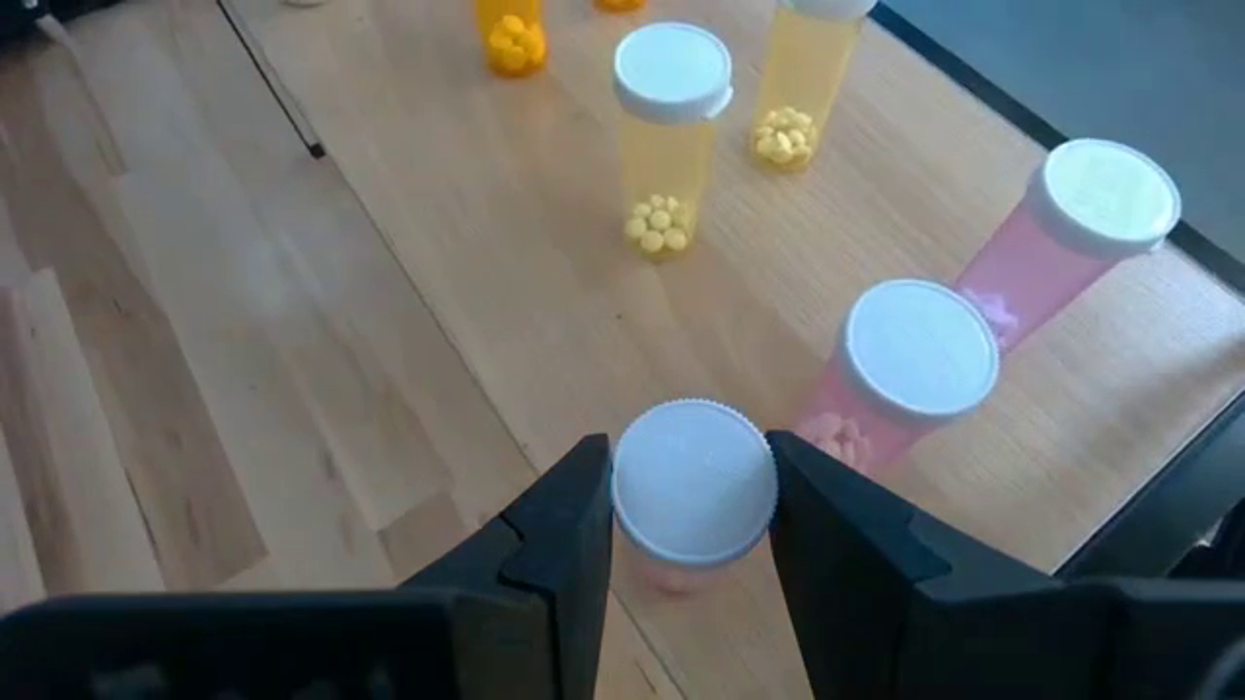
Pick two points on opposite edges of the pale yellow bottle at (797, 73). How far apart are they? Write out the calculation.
Real size ≈ 2.2 cm
Opposite edges: (767, 62), (838, 89)
Size in the image = √((838 − 767)² + (89 − 62)²) = 76 px
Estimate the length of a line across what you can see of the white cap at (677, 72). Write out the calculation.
Real size ≈ 2.5 cm
Opposite edges: (615, 72), (730, 72)
Size in the image = 730 − 615 = 115 px
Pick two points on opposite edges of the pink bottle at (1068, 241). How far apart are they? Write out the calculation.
Real size ≈ 2.4 cm
Opposite edges: (1029, 186), (1094, 278)
Size in the image = √((1094 − 1029)² + (278 − 186)²) = 113 px
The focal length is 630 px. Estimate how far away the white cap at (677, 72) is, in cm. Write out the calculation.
Distance = focal length × real size ÷ size in the image = 630 × 2.5 ÷ 115 = 13.7 cm
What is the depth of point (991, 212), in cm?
19.9
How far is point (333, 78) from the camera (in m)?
0.221
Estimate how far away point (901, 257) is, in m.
0.191
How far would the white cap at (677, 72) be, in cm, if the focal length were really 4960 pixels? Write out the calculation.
Distance = focal length × real size ÷ size in the image = 4960 × 2.5 ÷ 115 = 107.8 cm
